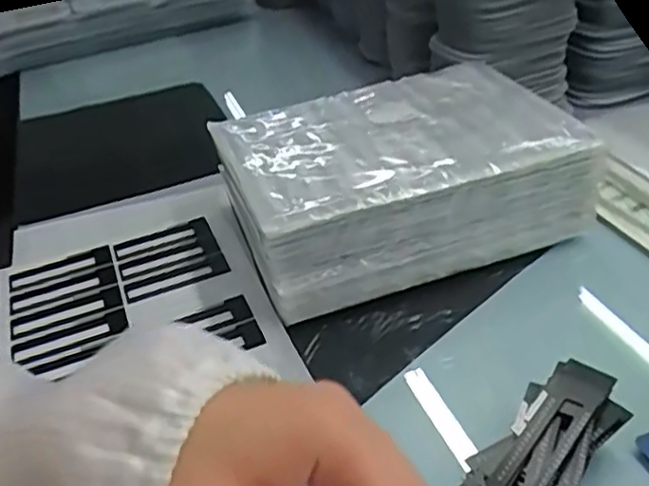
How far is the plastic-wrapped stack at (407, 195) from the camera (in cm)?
56.2
